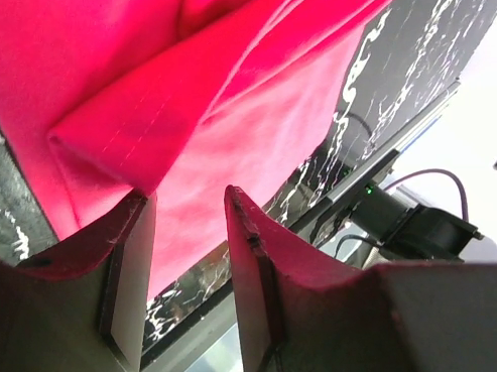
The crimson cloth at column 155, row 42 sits 2.2 inches from the gripper's fingertips.
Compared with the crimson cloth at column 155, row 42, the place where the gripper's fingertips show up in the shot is lower.
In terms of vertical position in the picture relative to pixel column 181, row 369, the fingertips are further up.
